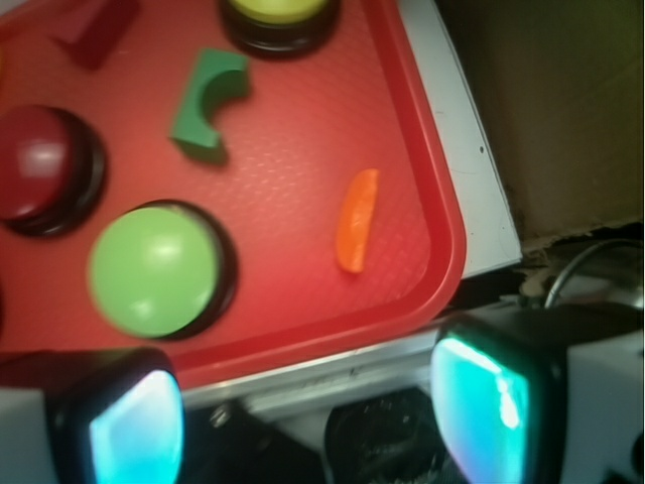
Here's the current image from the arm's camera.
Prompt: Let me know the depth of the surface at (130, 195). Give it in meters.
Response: Approximately 0.212 m.

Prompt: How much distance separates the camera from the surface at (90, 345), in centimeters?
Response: Approximately 20.3 cm.

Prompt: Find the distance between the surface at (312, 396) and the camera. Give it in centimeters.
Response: Approximately 19.6 cm.

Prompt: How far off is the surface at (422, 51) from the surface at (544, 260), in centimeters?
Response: Approximately 16.8 cm.

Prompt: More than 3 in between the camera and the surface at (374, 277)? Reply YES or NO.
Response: YES.

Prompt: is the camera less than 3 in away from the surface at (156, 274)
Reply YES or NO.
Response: NO.

